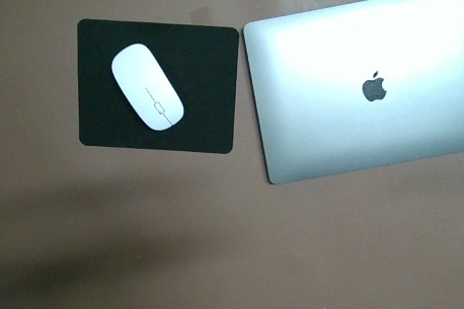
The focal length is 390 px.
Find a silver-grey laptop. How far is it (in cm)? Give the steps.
Pixel: (372, 83)
Edge pixels: (362, 2), (391, 163)
Size in the image = sqrt((391 - 362)^2 + (163 - 2)^2) = 164 px
Actual size: about 20.9 cm
Depth = focal length * actual size / size in the image = 390 * 20.9 / 164 = 49.7 cm
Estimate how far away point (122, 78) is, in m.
0.48
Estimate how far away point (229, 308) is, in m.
0.57
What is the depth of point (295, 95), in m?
0.51
